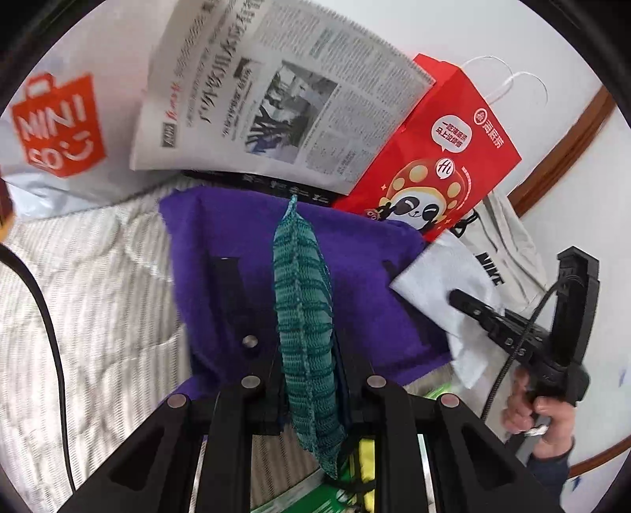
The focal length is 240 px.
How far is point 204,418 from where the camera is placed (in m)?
0.06

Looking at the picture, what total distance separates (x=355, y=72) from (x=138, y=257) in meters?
0.27

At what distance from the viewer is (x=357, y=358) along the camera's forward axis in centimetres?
8.8

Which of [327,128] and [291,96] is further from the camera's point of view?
[327,128]

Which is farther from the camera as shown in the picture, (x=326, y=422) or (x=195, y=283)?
(x=195, y=283)

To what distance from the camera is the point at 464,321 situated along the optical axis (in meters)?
0.22

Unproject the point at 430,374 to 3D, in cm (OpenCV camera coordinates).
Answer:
(15.9, 13.5, 27.6)

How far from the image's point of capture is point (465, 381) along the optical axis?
227 millimetres

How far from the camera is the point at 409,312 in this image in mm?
310

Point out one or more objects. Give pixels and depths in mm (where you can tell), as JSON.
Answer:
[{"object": "white Miniso bag", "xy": [59, 130]}, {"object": "tissue", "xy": [434, 276], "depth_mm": 236}, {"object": "purple towel", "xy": [252, 252], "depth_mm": 238}, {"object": "striped bedcover", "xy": [98, 296]}, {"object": "green knitted cloth", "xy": [303, 315], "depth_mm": 73}]

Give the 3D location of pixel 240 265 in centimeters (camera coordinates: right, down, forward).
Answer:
(-6.8, -0.8, 22.3)

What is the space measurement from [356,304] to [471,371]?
0.546 feet

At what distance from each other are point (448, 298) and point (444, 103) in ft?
0.74

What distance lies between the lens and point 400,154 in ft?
0.86

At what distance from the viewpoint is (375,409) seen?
0.07m

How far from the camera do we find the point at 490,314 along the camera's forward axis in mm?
175

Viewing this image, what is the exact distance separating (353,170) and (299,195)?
81mm

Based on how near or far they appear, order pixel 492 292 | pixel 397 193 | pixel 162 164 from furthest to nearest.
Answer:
1. pixel 397 193
2. pixel 492 292
3. pixel 162 164
